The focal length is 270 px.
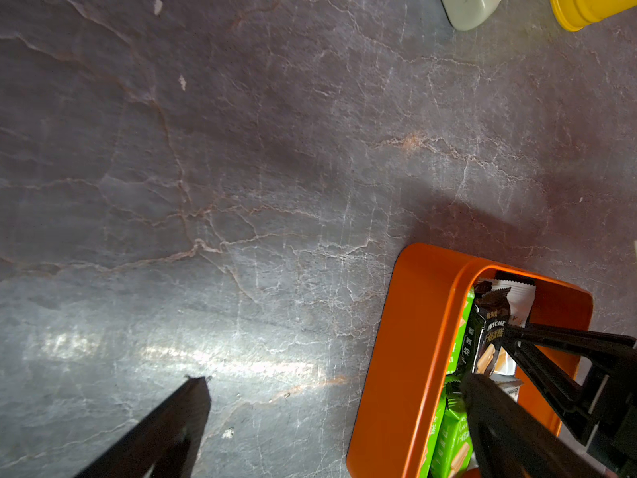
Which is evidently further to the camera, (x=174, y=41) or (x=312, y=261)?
(x=312, y=261)

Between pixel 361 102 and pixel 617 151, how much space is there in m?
0.394

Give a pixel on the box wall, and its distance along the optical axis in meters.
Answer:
[412, 352], 0.174 meters

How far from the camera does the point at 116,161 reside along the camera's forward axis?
0.126 meters

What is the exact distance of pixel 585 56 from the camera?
0.261 meters

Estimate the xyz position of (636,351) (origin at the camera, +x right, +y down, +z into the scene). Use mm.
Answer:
(208, 69, 161)

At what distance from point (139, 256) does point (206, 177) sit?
0.047 meters

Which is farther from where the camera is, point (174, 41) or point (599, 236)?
point (599, 236)

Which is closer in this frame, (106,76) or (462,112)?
(106,76)

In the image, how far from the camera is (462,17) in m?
0.174

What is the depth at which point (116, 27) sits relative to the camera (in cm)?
11.9

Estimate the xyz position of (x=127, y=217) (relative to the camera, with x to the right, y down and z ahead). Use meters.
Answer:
(-0.088, -0.009, 0.131)

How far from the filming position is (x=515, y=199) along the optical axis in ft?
0.816

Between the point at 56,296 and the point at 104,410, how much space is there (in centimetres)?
5.8

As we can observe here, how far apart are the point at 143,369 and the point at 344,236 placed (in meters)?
0.129

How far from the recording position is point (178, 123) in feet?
0.435

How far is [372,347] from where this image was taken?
0.669 feet

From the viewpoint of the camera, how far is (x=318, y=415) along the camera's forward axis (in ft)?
0.633
